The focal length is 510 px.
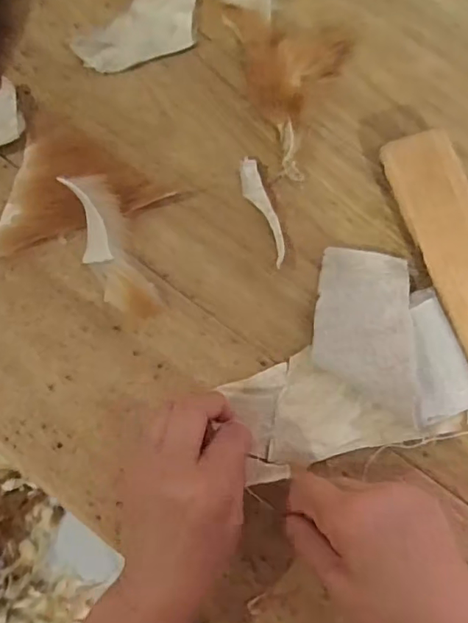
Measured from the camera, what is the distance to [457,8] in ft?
1.402

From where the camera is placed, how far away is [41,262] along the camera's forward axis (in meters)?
0.359

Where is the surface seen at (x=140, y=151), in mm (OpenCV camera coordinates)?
(-69, -117, 383)

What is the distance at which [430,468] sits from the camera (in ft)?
1.173

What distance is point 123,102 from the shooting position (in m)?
0.387

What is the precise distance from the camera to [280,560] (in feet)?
1.084

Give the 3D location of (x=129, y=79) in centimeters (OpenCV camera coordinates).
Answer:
(-7.8, -17.1, 38.9)

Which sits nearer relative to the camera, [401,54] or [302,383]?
[302,383]

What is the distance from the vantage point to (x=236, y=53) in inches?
15.62

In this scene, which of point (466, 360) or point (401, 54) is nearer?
point (466, 360)

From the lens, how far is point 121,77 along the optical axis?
0.389m

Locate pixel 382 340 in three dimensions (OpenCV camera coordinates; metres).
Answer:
(0.100, 0.020, 0.346)

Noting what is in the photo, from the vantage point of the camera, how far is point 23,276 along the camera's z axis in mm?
357

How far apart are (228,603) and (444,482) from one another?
0.170 metres

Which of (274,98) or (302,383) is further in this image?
(274,98)

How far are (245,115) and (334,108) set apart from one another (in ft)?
0.226

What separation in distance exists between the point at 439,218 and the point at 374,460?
0.174 m

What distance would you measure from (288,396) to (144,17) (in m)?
0.299

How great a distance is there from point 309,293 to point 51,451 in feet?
0.679

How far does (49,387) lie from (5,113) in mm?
197

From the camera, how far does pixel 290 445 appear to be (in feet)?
1.119
